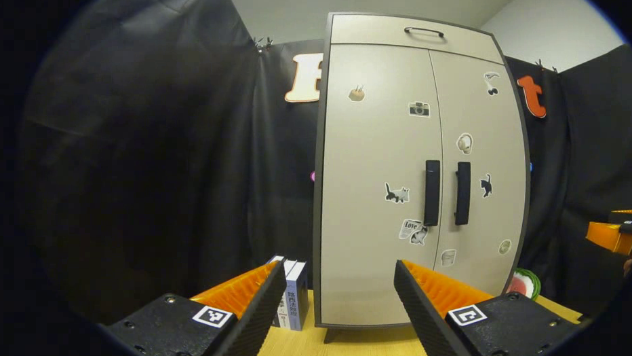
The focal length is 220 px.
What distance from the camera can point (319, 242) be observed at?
16.82 inches

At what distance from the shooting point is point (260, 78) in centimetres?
91.4

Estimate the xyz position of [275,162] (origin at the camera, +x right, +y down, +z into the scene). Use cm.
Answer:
(-17.2, -7.2, 90.6)

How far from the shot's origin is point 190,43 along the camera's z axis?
1.389 ft

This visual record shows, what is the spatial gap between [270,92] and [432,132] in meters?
0.773

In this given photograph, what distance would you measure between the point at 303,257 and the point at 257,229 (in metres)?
0.242

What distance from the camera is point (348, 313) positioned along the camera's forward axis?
1.388 feet

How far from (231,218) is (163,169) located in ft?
1.371

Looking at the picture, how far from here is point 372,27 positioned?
42.0cm

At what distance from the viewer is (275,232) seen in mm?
906

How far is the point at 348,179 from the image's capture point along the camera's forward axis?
0.418 m

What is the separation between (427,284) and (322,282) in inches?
14.97

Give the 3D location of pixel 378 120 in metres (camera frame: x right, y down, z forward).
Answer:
(0.125, -0.132, 0.411)

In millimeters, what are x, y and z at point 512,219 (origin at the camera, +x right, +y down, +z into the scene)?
(446, 117, 336)

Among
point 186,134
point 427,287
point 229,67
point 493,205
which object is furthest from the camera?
point 229,67

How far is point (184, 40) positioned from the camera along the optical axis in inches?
15.56

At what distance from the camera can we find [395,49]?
0.409 meters

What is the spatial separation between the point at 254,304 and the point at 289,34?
1324mm

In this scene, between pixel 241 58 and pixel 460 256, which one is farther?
pixel 241 58

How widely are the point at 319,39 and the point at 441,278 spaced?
1151 mm

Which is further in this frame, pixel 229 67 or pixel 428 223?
pixel 229 67

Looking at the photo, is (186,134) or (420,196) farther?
(186,134)

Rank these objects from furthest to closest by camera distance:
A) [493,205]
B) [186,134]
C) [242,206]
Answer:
[242,206] → [186,134] → [493,205]
